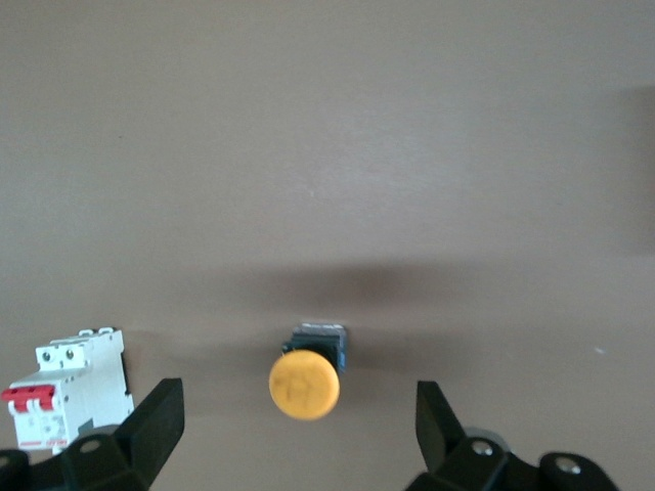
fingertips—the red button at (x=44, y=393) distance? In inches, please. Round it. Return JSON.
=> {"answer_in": 7}
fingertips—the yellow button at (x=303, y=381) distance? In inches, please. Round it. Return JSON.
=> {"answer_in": 2}
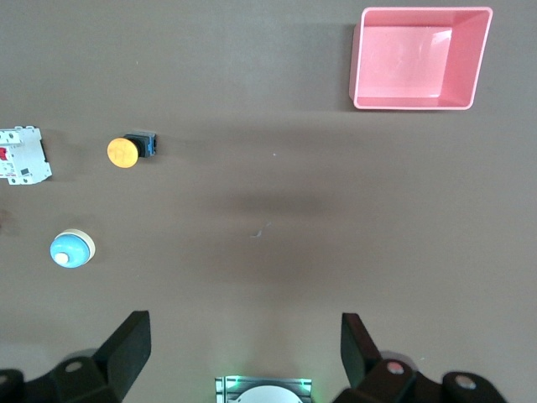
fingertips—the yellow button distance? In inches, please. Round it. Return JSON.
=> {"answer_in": 13}
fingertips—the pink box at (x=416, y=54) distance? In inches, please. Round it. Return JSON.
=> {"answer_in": 17}
